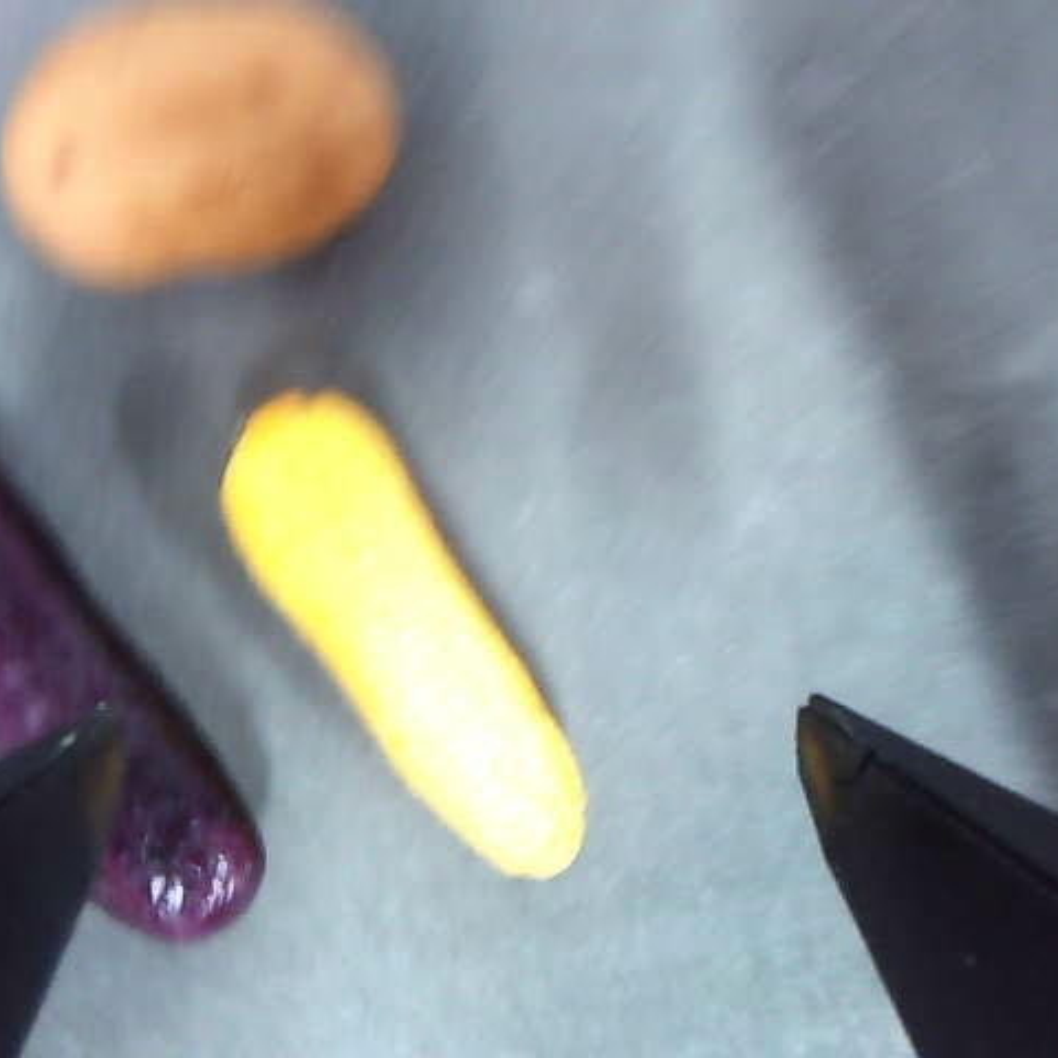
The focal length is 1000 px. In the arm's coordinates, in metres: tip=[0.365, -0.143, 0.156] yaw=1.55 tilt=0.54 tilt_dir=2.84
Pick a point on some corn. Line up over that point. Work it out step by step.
Corn: at (400, 629)
Where the gripper would land: (391, 716)
Error right in the image ≈ 0.002 m
Error up in the image ≈ 0.020 m
Image right, in the arm's axes = (cos(yaw), sin(yaw)) = (cos(1.55), sin(1.55)) = (0.021, 1.000)
Image up, in the arm's axes = (-sin(yaw), cos(yaw)) = (-1.000, 0.021)
Move = error right · image right + error up · image up = 0.002 · (0.021, 1.000) + 0.020 · (-1.000, 0.021) = (-0.020, 0.002) m
Goal = tip + move = (0.365, -0.143) + (-0.020, 0.002) = (0.345, -0.141) m
Distance to move = √((-0.020)² + 0.002²) = 0.02010 m
Already lined up (within 0.02 m)? 0.02010 ≥ 0.02, so no
